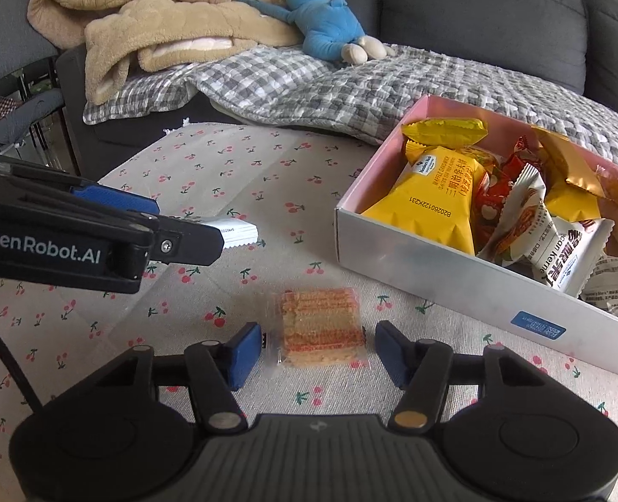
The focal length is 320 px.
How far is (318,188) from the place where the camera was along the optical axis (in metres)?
0.271

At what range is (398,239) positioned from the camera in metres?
0.155

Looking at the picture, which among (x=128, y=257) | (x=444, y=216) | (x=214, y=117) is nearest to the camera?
(x=128, y=257)

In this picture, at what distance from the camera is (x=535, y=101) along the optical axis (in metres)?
0.318

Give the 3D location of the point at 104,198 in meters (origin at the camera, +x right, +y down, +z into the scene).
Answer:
(-0.113, -0.029, 0.146)

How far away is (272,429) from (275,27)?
0.790m

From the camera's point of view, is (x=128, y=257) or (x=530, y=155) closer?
(x=128, y=257)

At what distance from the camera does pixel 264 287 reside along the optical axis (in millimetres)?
193

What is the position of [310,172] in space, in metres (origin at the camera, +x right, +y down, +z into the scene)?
(0.001, -0.075, 0.294)

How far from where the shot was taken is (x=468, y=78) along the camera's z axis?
404 mm

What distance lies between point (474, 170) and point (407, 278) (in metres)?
0.090

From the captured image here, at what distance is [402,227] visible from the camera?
170mm

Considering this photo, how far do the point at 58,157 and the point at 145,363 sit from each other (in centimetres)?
252.0

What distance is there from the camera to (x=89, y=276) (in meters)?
0.069

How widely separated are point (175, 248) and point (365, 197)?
11.8cm

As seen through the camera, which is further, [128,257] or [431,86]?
[431,86]

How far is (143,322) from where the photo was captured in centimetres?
17.4
